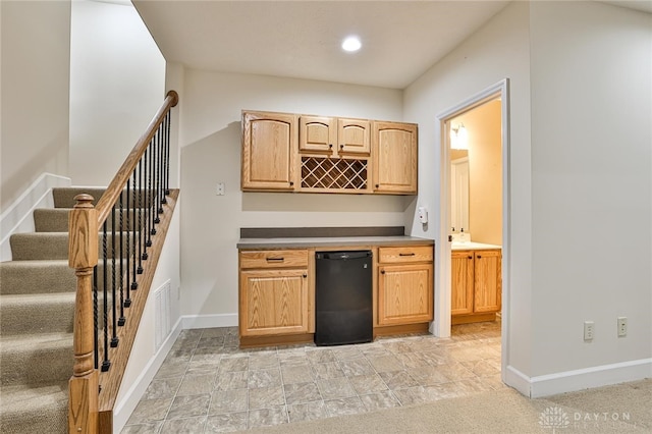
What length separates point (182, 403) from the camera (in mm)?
1869

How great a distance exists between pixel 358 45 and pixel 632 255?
103 inches

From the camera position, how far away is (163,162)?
269cm

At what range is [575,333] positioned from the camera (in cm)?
203

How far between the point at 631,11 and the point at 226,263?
386cm

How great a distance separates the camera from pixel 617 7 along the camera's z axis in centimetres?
212

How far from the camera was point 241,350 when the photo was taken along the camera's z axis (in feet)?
8.65

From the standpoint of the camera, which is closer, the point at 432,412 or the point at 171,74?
the point at 432,412

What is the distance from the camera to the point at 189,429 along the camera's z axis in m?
1.64

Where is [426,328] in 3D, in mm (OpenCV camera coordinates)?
(1021, 1135, 3098)

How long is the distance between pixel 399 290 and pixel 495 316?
4.59 ft

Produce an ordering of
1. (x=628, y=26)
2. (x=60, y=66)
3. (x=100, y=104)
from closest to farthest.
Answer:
1. (x=628, y=26)
2. (x=60, y=66)
3. (x=100, y=104)

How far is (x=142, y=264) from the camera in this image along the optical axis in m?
2.07

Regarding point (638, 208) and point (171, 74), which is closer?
point (638, 208)

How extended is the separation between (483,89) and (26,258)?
357 cm

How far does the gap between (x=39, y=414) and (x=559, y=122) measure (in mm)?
3226

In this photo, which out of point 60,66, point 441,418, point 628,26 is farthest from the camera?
point 60,66

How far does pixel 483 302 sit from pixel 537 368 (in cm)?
138

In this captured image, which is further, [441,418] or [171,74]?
[171,74]

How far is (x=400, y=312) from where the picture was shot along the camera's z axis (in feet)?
9.62

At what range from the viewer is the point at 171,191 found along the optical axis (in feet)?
9.39

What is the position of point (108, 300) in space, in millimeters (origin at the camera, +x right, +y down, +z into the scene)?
(-1323, 505, 1852)

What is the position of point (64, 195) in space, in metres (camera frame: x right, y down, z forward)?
(-2.23, -0.19, 2.60)
